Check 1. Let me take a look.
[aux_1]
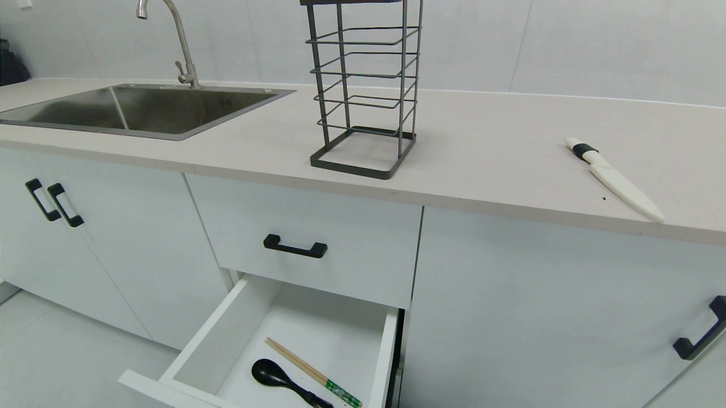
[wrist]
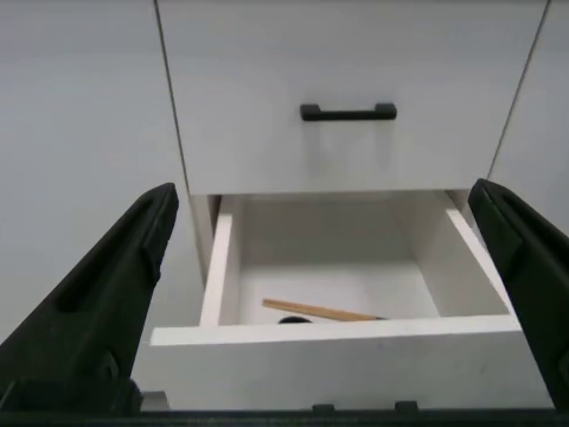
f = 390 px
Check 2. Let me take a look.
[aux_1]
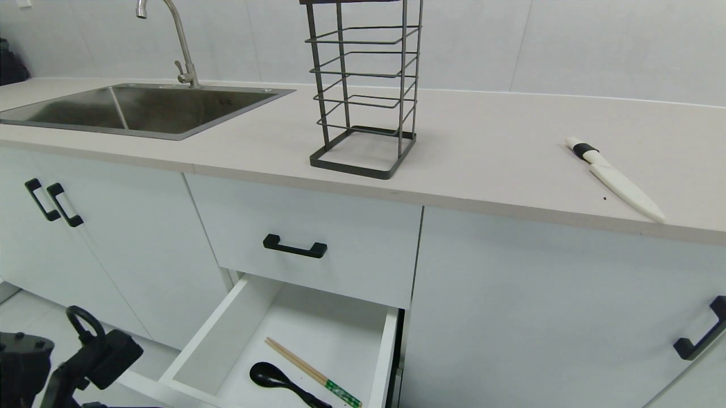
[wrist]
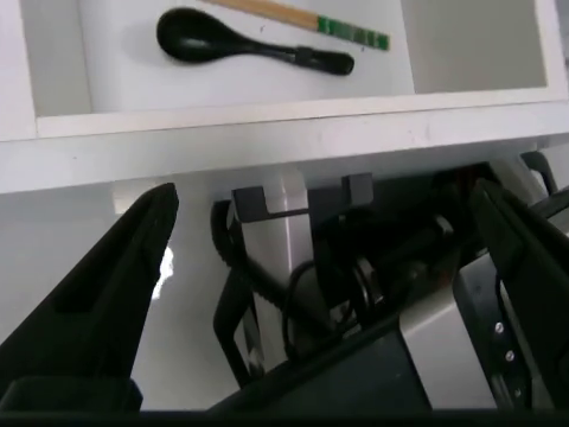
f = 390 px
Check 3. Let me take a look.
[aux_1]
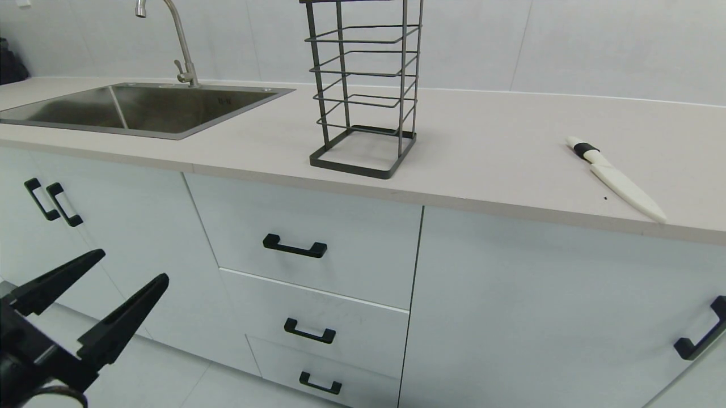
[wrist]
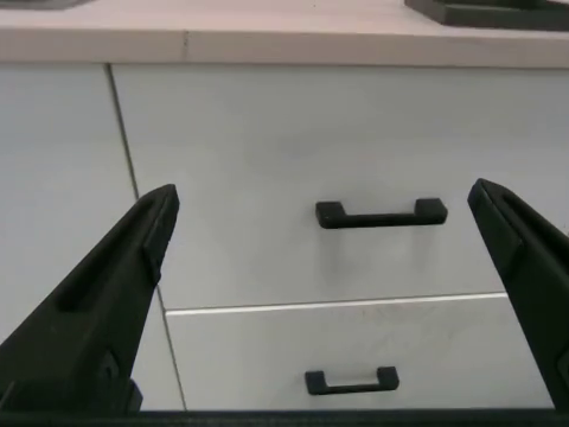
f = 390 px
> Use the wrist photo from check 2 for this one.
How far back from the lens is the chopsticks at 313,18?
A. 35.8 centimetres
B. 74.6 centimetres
A
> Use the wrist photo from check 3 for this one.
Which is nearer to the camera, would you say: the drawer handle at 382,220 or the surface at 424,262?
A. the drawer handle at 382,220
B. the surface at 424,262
A
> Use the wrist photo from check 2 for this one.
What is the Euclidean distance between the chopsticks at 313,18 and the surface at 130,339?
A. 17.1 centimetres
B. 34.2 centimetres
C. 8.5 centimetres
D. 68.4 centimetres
B
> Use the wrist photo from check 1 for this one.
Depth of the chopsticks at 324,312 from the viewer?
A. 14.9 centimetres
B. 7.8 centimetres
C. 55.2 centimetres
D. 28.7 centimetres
C
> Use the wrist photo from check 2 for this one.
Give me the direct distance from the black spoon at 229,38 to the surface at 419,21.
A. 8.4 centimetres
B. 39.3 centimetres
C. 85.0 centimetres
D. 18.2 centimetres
D
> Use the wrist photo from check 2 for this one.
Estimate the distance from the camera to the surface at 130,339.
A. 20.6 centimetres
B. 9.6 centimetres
B
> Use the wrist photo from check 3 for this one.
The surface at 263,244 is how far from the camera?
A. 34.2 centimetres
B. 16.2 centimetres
A
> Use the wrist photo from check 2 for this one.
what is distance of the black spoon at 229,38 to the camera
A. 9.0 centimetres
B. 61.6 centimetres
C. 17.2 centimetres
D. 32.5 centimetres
D
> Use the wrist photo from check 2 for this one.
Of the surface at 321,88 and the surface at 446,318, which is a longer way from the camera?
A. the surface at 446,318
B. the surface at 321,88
B
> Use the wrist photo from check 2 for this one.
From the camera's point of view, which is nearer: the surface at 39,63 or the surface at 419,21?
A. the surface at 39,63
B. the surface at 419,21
A
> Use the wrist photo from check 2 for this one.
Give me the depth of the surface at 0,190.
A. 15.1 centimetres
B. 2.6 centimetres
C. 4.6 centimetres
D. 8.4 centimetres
A
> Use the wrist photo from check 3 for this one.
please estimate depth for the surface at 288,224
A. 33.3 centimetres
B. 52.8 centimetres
A
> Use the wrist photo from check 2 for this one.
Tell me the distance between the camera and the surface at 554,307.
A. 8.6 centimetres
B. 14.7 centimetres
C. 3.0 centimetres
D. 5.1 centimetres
A
